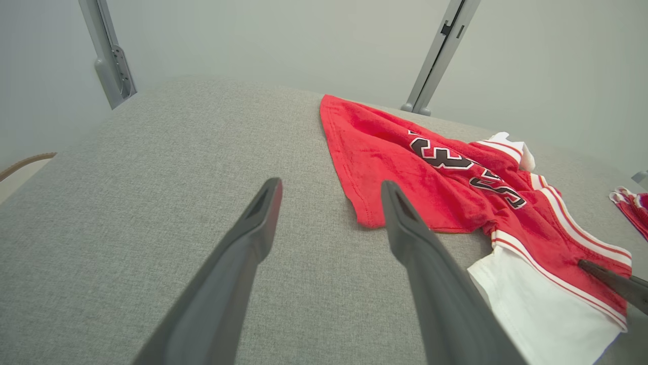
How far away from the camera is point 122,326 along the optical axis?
0.176 meters

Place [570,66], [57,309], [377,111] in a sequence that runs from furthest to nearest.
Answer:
1. [570,66]
2. [377,111]
3. [57,309]

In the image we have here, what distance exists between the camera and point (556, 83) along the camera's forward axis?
0.750 meters

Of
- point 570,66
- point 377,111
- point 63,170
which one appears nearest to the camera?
point 63,170

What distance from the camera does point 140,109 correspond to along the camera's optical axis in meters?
0.357

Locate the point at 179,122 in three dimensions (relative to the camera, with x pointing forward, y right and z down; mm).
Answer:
(339, -199, -71)

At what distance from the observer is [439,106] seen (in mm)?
843

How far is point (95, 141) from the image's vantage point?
0.300m

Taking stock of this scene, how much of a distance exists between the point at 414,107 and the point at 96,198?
861 mm

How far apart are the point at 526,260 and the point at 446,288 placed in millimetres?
266

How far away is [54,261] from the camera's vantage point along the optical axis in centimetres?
19.3

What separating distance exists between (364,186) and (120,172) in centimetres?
27.3

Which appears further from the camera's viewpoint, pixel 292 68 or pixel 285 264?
pixel 292 68

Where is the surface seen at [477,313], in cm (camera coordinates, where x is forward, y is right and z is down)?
(5.4, 3.5, 3.2)

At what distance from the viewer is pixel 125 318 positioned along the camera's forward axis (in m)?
0.180

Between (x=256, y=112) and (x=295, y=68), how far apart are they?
1.556ft

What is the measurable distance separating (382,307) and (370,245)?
0.191 feet

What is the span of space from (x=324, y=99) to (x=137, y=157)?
0.289m

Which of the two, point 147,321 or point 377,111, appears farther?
point 377,111

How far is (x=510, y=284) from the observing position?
0.243m

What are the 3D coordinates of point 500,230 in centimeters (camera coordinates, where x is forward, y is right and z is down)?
(25.6, 18.8, 6.0)

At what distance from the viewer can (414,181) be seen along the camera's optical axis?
30.9 centimetres

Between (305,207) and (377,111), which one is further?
(377,111)
